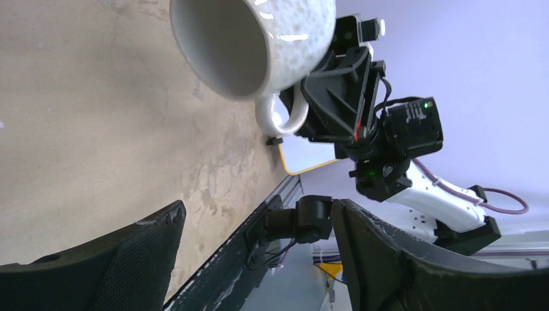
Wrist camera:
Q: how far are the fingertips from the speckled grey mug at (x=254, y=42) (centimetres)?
11.0
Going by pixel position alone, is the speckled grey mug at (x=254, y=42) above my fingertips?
yes
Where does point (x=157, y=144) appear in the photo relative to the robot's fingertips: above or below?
above
